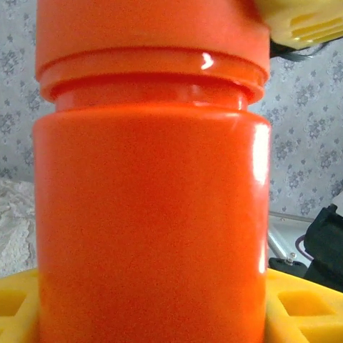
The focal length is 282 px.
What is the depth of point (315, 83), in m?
0.612
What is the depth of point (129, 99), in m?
0.047
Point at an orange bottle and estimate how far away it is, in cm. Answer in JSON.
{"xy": [151, 215], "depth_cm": 4.6}
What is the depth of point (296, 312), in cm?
6.7
